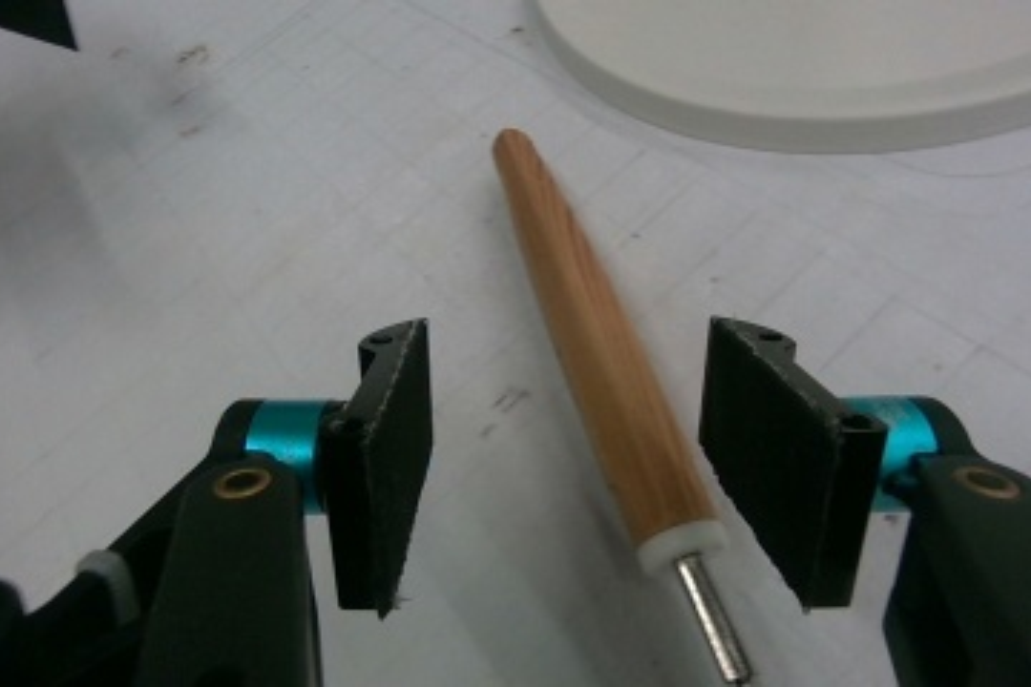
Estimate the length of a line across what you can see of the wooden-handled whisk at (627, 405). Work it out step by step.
Physical size ≈ 1.6 cm
Opposite edges: (586, 423), (663, 391)
Size in the image = √((663 − 586)² + (423 − 391)²) = 83 px
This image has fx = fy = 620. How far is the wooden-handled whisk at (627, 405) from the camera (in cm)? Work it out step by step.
Distance = focal length × physical size ÷ size in the image = 620 × 1.6 ÷ 83 = 12.0 cm
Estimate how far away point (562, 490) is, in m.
0.139
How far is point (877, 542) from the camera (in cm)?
10.3
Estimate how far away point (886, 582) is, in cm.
11.3
